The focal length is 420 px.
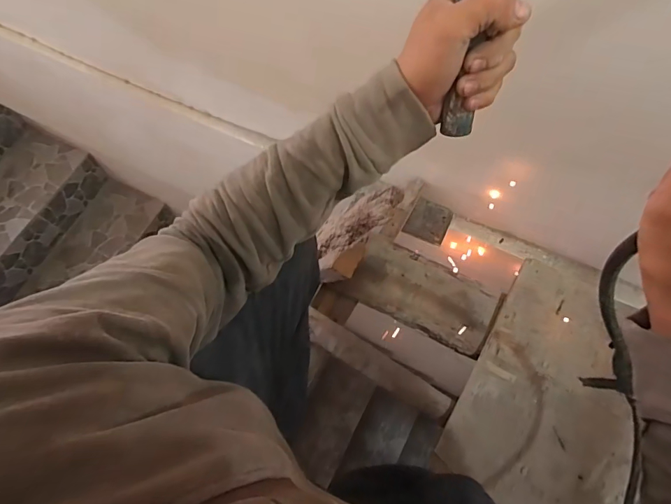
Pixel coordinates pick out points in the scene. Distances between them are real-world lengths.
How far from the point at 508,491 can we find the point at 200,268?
0.617m

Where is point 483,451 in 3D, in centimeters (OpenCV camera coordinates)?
(23.7, 31.8, 67.4)

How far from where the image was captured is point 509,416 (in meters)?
0.692

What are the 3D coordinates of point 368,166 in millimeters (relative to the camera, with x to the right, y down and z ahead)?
(28, -75, 368)

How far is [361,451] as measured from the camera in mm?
2572

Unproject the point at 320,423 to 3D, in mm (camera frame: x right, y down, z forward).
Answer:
(-87, 993, 2438)

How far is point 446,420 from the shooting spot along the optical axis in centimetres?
70.2

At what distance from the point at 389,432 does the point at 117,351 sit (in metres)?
2.595

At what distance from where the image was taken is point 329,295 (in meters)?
0.824

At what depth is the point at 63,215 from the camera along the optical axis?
6.431 ft

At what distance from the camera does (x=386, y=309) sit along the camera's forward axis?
782 millimetres

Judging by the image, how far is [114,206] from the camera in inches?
84.46

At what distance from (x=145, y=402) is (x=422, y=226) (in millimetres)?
813

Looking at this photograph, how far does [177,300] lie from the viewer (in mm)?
290

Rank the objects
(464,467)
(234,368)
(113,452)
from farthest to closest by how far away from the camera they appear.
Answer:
1. (464,467)
2. (234,368)
3. (113,452)

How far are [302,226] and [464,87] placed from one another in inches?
7.12

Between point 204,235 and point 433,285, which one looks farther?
point 433,285

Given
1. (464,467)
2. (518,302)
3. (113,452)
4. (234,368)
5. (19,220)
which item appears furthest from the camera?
(19,220)

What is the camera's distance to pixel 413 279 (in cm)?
79.1

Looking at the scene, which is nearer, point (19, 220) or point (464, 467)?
point (464, 467)

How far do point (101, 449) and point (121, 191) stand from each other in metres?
2.207

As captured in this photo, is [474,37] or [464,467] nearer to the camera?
[474,37]

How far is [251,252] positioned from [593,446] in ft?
2.084
